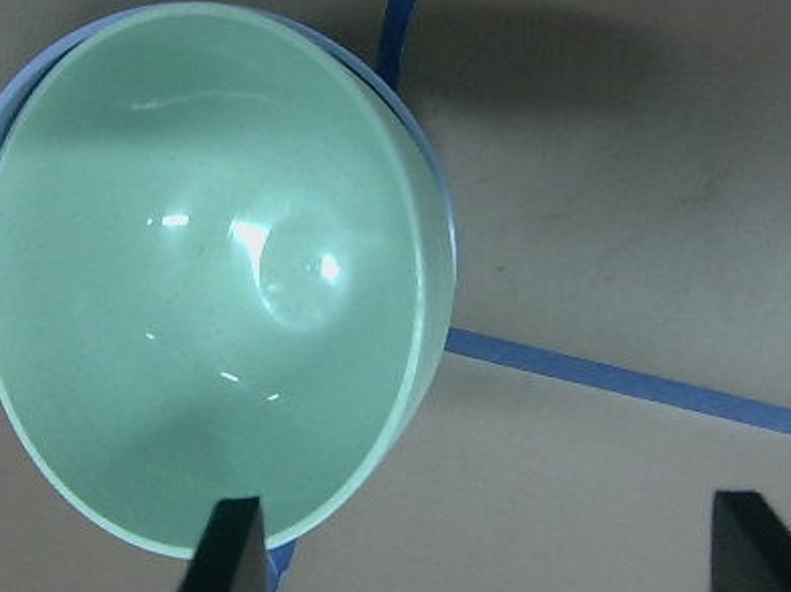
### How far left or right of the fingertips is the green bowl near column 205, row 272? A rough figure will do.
9 cm to the left.

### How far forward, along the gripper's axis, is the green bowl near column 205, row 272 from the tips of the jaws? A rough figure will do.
18 cm.

